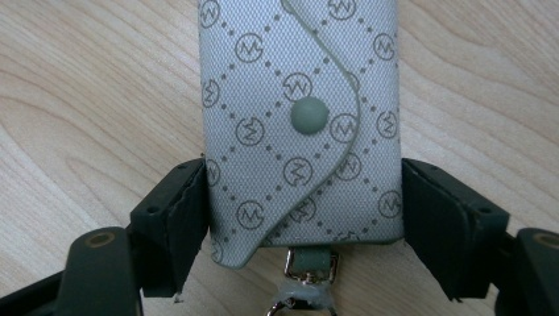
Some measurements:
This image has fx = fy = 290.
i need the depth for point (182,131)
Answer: The camera is 0.110 m from point (182,131).
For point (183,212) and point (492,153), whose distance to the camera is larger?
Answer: Point (492,153), it's more distant.
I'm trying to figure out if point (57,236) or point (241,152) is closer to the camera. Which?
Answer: Looks like point (241,152).
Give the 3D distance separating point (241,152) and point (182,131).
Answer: They're about 0.046 m apart.
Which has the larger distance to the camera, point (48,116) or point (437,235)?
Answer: The farther one is point (48,116).
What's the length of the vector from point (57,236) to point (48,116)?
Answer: ~0.048 m
